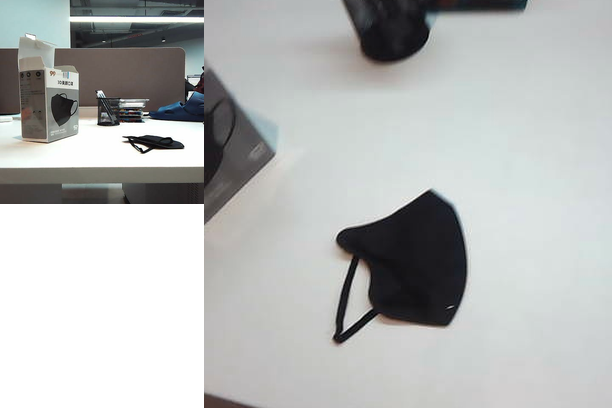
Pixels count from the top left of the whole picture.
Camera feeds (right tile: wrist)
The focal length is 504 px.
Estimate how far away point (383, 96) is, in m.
0.54
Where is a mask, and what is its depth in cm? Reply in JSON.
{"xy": [415, 260], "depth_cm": 42.5}
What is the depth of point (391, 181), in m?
0.48
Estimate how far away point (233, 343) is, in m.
0.44
